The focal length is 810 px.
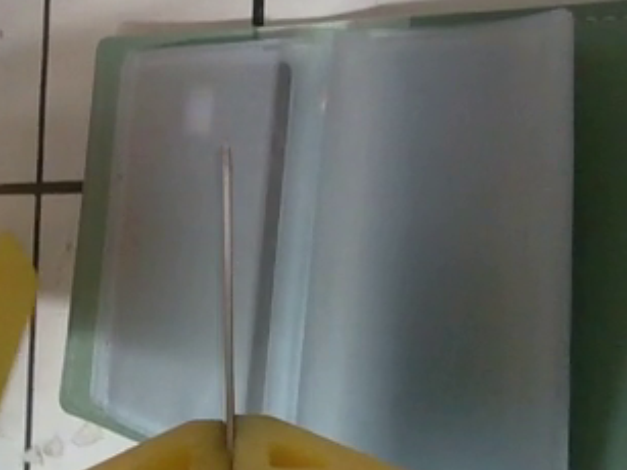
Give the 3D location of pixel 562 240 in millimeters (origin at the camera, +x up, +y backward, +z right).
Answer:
(-1, -129, 38)

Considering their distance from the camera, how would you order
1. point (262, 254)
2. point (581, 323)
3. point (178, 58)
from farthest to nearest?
point (178, 58)
point (262, 254)
point (581, 323)

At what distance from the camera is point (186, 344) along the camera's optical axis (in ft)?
0.643

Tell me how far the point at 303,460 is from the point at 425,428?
6.6 centimetres

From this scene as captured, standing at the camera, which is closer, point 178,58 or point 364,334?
point 364,334

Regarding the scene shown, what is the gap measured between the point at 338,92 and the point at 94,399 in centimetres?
11.9

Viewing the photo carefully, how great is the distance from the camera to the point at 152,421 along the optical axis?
0.672 ft

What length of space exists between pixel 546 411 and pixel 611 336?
0.015 metres

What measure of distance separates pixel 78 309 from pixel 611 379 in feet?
0.502

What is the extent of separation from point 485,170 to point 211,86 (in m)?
0.081

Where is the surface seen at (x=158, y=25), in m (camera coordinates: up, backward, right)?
(0.057, -0.212, -0.042)

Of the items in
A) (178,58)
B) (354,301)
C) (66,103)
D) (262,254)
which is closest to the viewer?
(354,301)

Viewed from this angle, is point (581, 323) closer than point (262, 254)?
Yes

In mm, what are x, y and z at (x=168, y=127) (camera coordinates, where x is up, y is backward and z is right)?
(28, -204, -37)

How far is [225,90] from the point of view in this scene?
0.188 meters

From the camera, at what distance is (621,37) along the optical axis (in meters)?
0.131

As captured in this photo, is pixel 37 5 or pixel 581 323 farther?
pixel 37 5

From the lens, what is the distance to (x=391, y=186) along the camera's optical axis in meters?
0.149

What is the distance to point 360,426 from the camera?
6.05 inches

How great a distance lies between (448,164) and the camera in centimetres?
14.2

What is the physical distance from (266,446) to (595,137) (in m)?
0.078

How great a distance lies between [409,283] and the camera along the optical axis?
0.146m

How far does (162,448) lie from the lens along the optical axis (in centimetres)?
8.2
